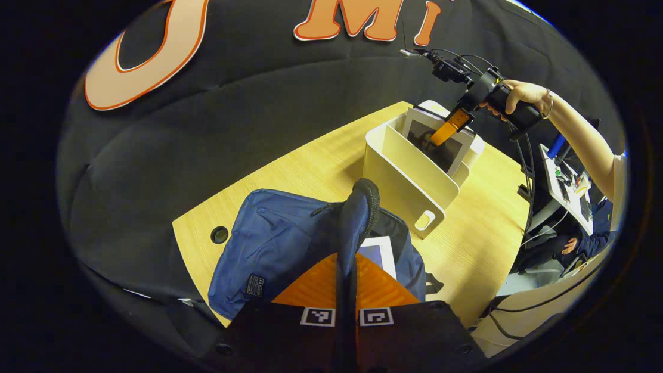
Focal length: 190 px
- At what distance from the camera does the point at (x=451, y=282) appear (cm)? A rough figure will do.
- ~33 centimeters
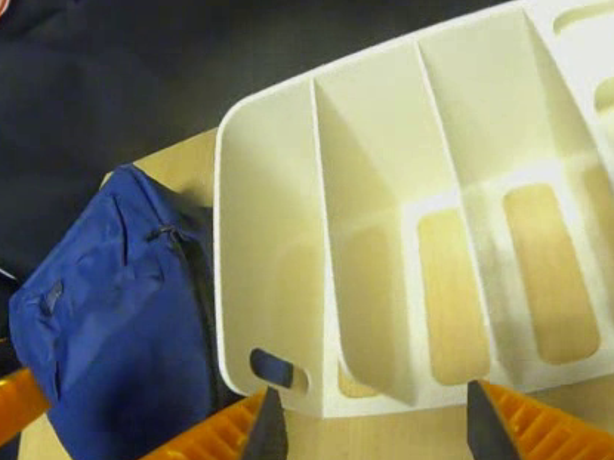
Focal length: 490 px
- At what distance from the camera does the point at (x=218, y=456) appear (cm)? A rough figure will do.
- ~11 centimeters
